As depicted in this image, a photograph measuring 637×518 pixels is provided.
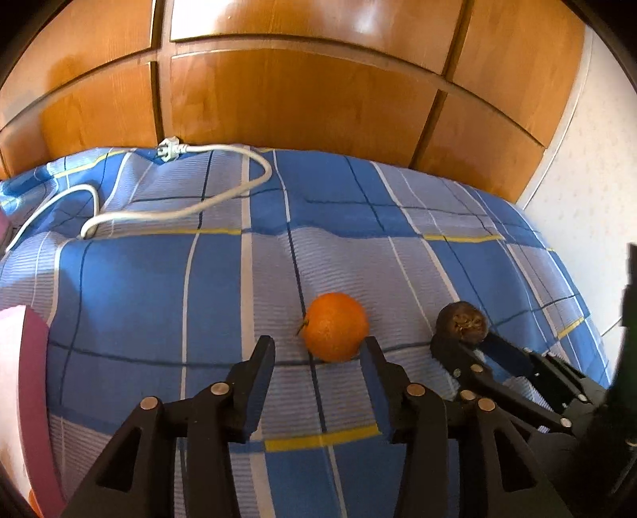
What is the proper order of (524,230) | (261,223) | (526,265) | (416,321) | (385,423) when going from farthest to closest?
1. (524,230)
2. (526,265)
3. (261,223)
4. (416,321)
5. (385,423)

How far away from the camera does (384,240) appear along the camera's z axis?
21.6 centimetres

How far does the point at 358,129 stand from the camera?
29.8 cm

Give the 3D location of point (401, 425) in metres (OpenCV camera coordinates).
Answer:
(0.026, 0.046, 0.062)

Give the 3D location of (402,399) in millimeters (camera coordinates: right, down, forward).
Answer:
(29, 41, 72)

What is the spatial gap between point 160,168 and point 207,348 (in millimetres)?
233

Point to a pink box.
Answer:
[24, 399]

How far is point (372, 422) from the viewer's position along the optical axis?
0.392 feet

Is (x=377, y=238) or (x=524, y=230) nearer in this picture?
(x=377, y=238)

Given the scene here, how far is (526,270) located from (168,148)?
0.504 meters

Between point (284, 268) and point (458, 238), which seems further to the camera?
point (458, 238)

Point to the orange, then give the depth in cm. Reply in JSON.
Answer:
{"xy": [335, 327], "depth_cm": 12.4}

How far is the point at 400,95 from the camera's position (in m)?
0.258

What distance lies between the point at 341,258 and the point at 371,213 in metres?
0.077

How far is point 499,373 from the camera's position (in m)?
0.148

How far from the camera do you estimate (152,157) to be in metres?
0.239

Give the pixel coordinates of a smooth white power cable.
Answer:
(179, 211)

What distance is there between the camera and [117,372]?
10.3cm

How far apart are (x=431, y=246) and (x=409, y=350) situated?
0.121 metres

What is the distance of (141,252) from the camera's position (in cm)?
14.7

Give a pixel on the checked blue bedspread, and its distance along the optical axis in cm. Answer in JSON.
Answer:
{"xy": [159, 287], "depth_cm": 13.9}
